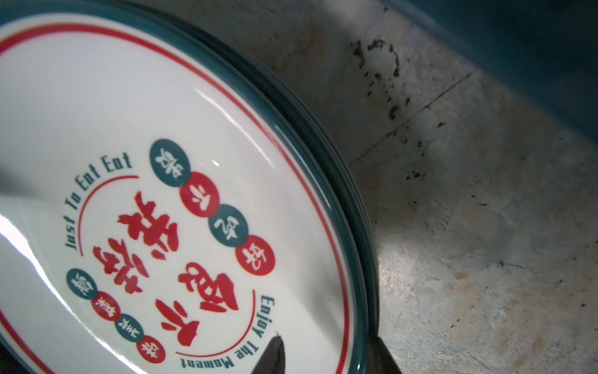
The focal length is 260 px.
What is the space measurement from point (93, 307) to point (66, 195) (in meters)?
0.062

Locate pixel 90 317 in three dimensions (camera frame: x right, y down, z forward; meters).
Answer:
(-0.117, 0.070, 0.157)

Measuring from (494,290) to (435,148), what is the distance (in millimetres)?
68

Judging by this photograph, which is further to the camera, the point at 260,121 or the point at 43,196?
the point at 43,196

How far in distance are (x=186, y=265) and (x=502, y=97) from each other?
146 millimetres

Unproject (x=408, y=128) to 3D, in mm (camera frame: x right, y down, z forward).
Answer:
(45, -22, 104)

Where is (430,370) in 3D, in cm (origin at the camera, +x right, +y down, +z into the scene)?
(7.2, 9.4, 13.1)

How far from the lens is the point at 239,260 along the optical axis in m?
0.114

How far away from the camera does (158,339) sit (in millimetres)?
146

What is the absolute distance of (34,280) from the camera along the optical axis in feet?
0.504

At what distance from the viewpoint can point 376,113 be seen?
4.17 inches

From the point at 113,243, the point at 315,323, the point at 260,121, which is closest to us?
the point at 260,121

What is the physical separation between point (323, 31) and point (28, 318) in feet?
0.677

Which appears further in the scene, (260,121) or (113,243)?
(113,243)

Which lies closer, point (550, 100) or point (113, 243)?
point (550, 100)

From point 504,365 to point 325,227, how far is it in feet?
0.409

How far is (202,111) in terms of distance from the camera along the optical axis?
9.1cm

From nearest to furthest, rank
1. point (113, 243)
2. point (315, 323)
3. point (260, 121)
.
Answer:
point (260, 121) → point (315, 323) → point (113, 243)

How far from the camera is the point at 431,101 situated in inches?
3.87

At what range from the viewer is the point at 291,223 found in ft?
0.306

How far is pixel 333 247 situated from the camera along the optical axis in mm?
82

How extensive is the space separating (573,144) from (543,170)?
0.012 m

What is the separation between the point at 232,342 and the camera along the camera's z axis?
0.130 metres
